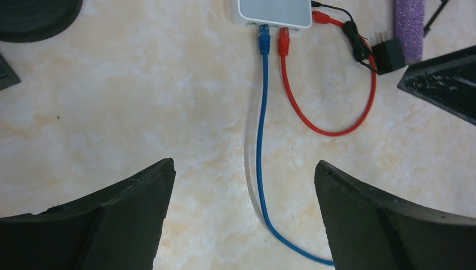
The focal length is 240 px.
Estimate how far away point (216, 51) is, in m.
0.284
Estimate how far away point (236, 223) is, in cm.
28.7
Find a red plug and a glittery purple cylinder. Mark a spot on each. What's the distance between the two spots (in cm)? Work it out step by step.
Red plug: at (283, 39), depth ≈ 30.4 cm
Glittery purple cylinder: at (413, 47), depth ≈ 37.6 cm
Offset across the image ≈ 21.9 cm
Depth offset = 37.6 - 30.4 = 7.2 cm
Total distance = sqrt(offset across the image^2 + depth offset^2) = sqrt(21.9^2 + 7.2^2) = 23.1 cm
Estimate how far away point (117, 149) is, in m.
0.240
